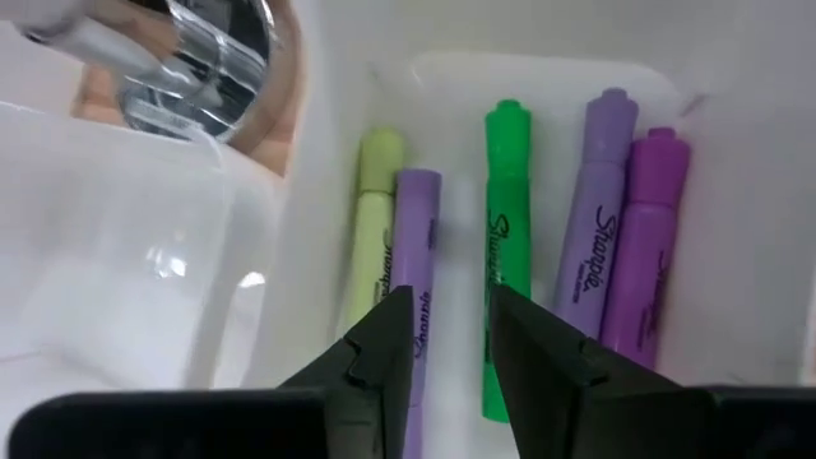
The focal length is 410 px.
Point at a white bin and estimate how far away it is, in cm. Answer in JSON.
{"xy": [415, 61], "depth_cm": 18.5}
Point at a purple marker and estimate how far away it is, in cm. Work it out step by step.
Pixel: (661, 152)
Endpoints: (620, 241), (671, 250)
Size in pixels = sqrt((671 - 620)^2 + (250 - 241)^2) = 52 px
True size: about 1.7 cm
Distance from the camera = focal length * true size / size in pixels = 410 * 1.7 / 52 = 13.4 cm
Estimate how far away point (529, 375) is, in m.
0.076
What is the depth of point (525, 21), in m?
0.152
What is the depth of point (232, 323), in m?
0.127
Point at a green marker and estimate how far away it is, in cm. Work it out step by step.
Pixel: (508, 119)
Endpoints: (488, 261), (530, 261)
Size in pixels = 530 - 488 = 42 px
True size: about 1.5 cm
Distance from the camera = focal length * true size / size in pixels = 410 * 1.5 / 42 = 14.6 cm
